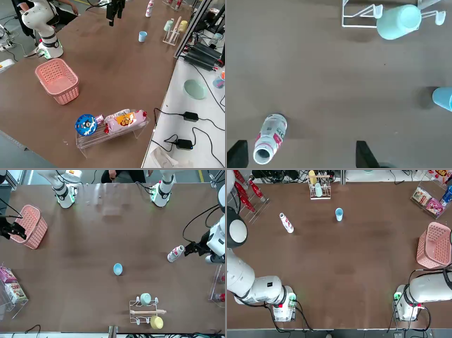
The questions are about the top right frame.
**Question:** Operator check: the bottle at (x=270, y=138) left or right of TCP?
**Answer:** Left

**Question:** How far should I advance the hand so its fingertips are level with the bottle at (x=270, y=138)?
**Answer:** 0.233 meters

